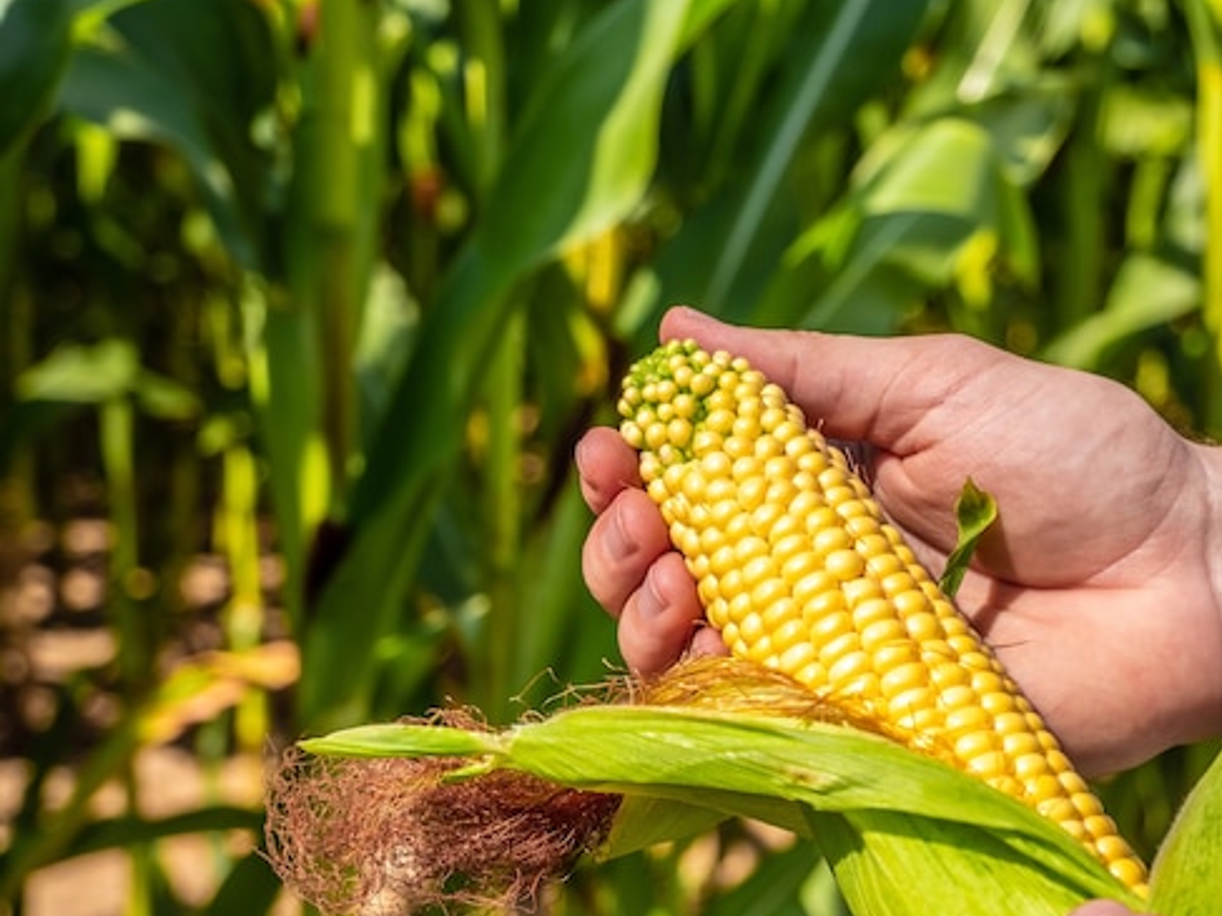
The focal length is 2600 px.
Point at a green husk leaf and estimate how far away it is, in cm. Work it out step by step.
Location: (969, 533)
Opposite edges: (949, 593), (979, 488)
Apparent span = √((979 − 949)² + (593 − 488)²) = 109 px
True span ≈ 2.5 cm
Depth = focal length × true span ÷ apparent span = 2600 × 2.5 ÷ 109 = 59.6 cm
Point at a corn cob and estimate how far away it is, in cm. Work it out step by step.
Location: (834, 583)
Opposite edges: (633, 367), (1135, 889)
Apparent span = √((1135 − 633)² + (889 − 367)²) = 724 px
True span ≈ 16.8 cm
Depth = focal length × true span ÷ apparent span = 2600 × 16.8 ÷ 724 = 60.3 cm
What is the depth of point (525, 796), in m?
0.58
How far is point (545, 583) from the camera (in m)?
0.80
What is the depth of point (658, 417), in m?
0.61
